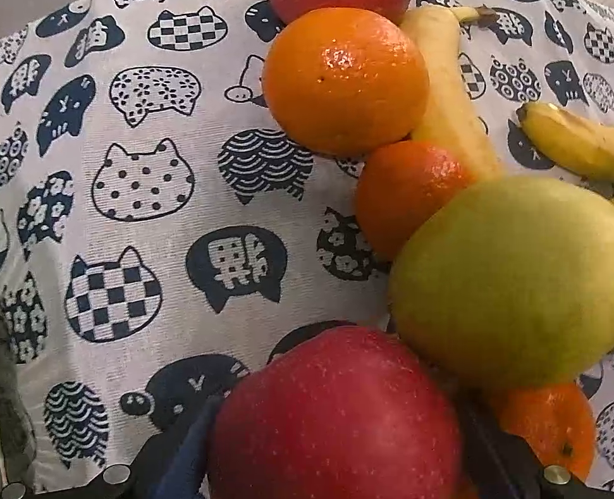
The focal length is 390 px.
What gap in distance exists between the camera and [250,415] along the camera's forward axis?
81mm

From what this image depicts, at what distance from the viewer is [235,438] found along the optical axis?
8.0 centimetres

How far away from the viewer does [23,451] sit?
0.12 m

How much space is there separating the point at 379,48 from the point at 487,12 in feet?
0.45

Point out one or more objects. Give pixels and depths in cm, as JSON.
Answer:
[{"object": "red apple", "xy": [336, 455], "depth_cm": 7.0}, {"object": "green apple", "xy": [516, 279], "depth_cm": 7.7}]

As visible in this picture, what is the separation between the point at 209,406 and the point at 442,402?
0.199ft

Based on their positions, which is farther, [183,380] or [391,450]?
[183,380]

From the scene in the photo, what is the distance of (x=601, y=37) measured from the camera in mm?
212

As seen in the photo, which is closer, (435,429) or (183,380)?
(435,429)

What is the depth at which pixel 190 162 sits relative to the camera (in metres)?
0.15

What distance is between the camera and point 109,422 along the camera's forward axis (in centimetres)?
11.6

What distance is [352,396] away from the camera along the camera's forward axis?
0.08 m

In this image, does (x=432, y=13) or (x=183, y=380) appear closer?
(x=183, y=380)

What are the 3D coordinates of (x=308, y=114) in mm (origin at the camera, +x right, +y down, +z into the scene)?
(0, -49, 134)

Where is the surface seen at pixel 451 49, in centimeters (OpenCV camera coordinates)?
(6.9, -10.2, 16.6)

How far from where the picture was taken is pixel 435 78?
0.517 ft

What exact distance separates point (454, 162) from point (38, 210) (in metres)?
0.17

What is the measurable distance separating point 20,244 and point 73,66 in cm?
9.2
